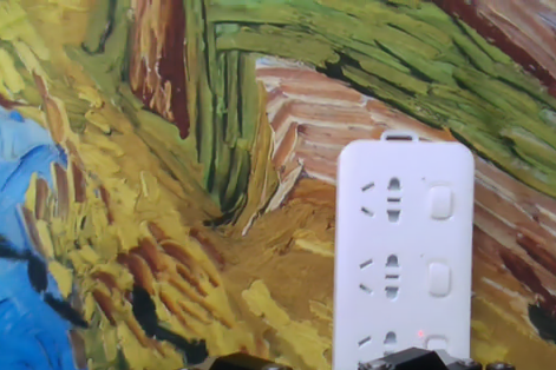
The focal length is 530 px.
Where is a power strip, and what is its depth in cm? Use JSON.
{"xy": [404, 176], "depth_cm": 29.4}
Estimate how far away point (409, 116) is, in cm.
32.2
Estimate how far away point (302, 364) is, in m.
0.32
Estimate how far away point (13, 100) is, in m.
0.31
